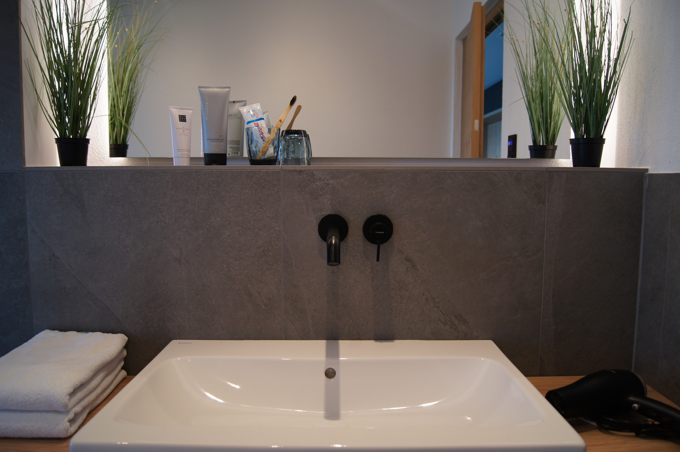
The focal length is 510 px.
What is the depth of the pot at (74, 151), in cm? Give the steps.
Endpoints: (54, 140), (89, 140)
Actual size ≈ 8.3 cm
Size in the image = 89 - 54 = 35 px
Distance = focal length · actual size / size in the image = 510 · 8.3 / 35 = 120.9 cm
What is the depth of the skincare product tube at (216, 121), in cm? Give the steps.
Endpoints: (214, 86), (212, 165)
Actual size ≈ 18.6 cm
Size in the image = √((214 - 212)² + (165 - 86)²) = 79 px
Distance = focal length · actual size / size in the image = 510 · 18.6 / 79 = 120.1 cm
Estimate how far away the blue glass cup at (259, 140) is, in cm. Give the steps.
Endpoints: (262, 126), (262, 165)
Actual size ≈ 9.0 cm
Size in the image = 165 - 126 = 39 px
Distance = focal length · actual size / size in the image = 510 · 9.0 / 39 = 117.7 cm
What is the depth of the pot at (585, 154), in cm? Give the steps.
Endpoints: (569, 140), (605, 140)
Actual size ≈ 8.4 cm
Size in the image = 605 - 569 = 36 px
Distance = focal length · actual size / size in the image = 510 · 8.4 / 36 = 119.0 cm
